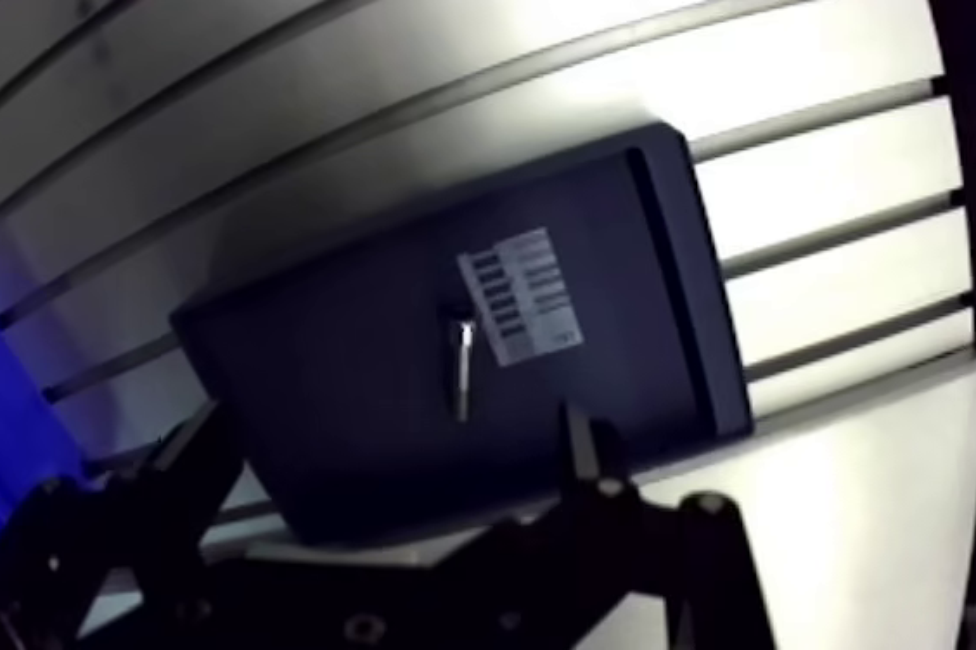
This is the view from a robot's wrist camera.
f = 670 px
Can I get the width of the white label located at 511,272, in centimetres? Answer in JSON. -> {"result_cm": 3.5}
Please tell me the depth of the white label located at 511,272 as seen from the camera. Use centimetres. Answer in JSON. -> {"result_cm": 25.4}
